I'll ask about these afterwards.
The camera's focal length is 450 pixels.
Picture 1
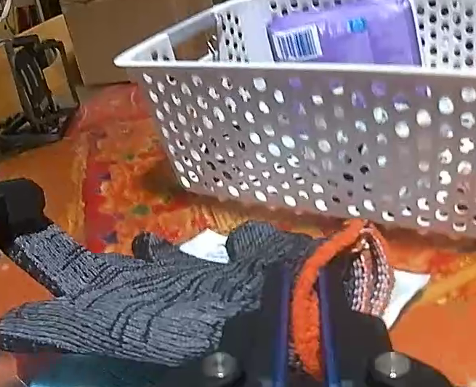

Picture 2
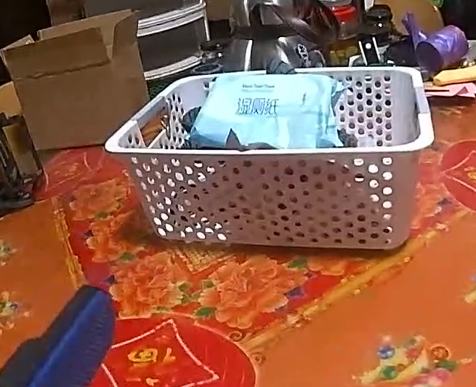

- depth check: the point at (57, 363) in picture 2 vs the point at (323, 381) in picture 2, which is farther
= point at (323, 381) in picture 2
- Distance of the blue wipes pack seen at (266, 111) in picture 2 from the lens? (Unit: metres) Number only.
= 0.427
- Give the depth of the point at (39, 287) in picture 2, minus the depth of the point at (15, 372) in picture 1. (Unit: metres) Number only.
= 0.207
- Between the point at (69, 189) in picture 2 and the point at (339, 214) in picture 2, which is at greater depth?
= point at (69, 189) in picture 2
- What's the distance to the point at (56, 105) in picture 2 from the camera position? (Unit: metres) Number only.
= 0.707
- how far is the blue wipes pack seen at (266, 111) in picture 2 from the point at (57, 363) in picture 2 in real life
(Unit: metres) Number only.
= 0.365
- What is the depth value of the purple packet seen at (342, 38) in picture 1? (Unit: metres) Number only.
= 0.325
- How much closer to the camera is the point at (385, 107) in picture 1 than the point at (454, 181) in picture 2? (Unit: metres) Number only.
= 0.269
